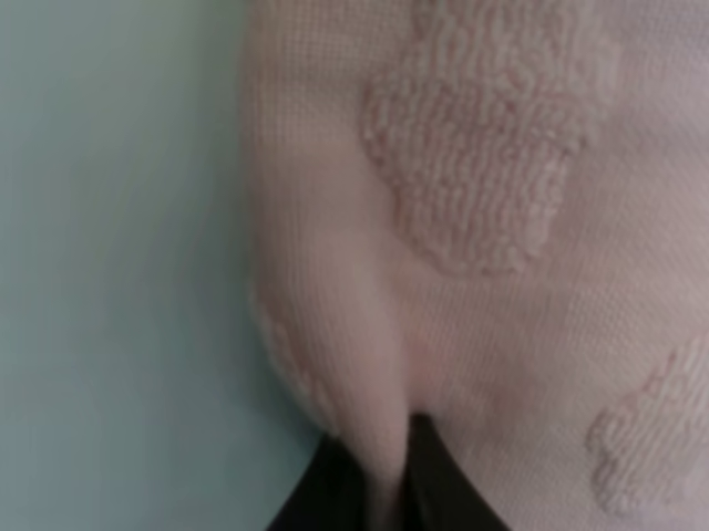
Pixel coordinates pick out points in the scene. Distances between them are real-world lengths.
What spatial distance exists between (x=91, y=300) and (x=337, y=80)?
0.172 feet

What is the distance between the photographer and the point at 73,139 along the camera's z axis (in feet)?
0.323

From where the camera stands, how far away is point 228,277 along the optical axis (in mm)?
109

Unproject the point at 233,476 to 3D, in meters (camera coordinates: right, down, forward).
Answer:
(-0.022, 0.037, 0.122)

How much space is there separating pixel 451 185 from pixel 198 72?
39mm

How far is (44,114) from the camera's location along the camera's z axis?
9.7 centimetres

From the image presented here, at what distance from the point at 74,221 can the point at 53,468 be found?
4.6 cm

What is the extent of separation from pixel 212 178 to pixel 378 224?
0.087ft

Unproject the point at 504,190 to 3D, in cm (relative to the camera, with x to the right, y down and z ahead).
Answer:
(2.1, -1.1, 9.7)

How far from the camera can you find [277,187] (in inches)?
3.74

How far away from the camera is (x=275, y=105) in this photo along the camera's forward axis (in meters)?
0.092

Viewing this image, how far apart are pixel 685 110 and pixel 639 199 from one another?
14mm

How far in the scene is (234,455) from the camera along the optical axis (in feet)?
0.395

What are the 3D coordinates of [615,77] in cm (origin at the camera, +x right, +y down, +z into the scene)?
(3.5, -2.6, 9.3)

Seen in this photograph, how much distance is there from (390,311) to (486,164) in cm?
2.6

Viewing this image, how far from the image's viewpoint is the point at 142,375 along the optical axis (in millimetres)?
113

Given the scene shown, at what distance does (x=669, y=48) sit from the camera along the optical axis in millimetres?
93

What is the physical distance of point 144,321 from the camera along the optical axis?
0.360 feet
